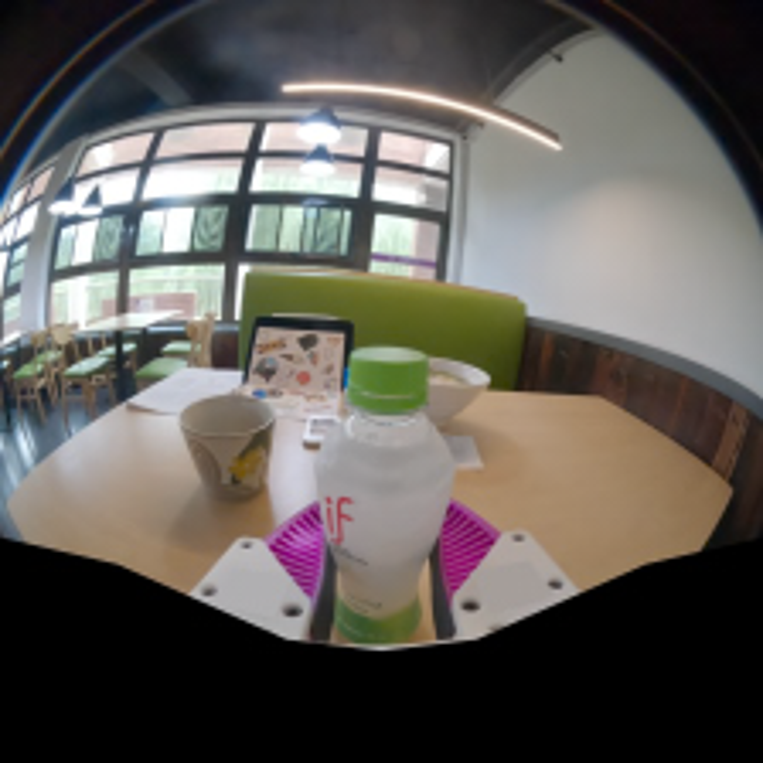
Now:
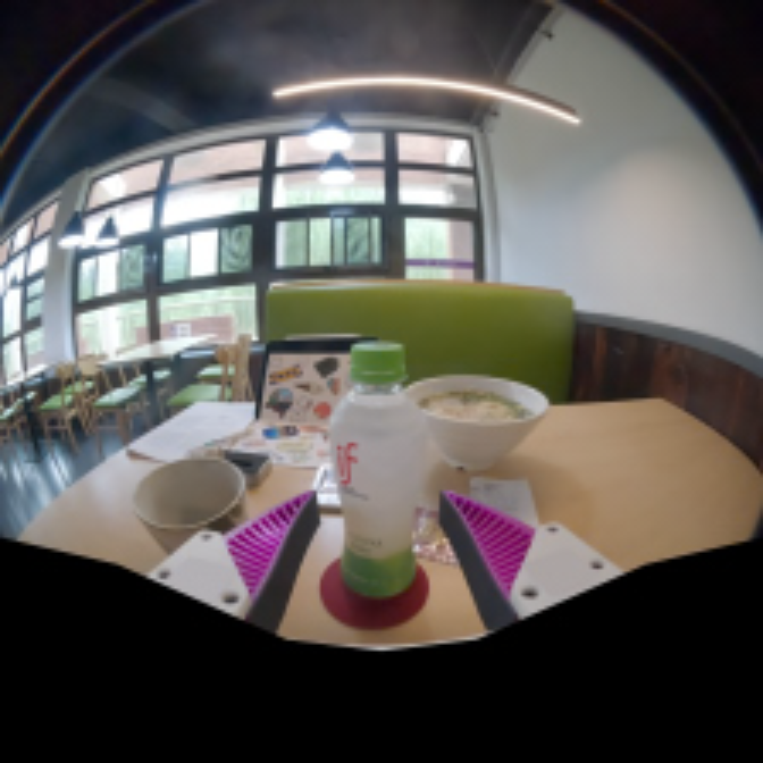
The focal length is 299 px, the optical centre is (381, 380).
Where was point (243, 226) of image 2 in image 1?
[220, 206]
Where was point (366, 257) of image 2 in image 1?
[333, 247]
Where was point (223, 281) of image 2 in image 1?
[194, 258]
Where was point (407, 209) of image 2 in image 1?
[378, 205]
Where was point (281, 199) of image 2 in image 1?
[257, 182]
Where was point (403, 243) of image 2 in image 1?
[371, 237]
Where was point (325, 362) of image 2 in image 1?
[306, 338]
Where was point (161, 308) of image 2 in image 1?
[131, 281]
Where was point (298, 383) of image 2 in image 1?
[282, 353]
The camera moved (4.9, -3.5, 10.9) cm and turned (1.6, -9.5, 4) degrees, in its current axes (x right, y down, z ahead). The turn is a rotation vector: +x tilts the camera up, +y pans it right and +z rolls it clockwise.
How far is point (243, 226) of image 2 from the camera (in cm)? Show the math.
Match in image 1: (220, 206)
Lens distortion: too large to triangulate
Depth ≈ 256.4 cm
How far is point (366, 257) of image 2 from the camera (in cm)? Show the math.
Match in image 1: (333, 247)
Lens distortion: too large to triangulate
Depth ≈ 284.4 cm
